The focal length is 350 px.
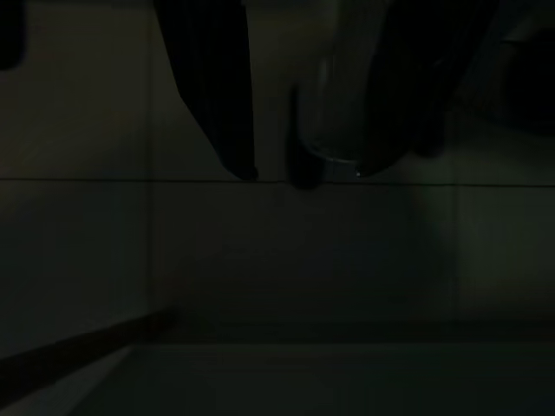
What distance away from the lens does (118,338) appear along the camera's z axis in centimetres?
50.3

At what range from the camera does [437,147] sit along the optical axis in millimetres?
652

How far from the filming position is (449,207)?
0.66 metres

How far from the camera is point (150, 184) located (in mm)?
651

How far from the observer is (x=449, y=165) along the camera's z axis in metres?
0.65

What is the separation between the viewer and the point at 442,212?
660 millimetres

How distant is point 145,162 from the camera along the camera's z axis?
2.125 ft

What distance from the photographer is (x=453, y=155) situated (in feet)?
2.14

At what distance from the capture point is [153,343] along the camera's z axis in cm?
57.0
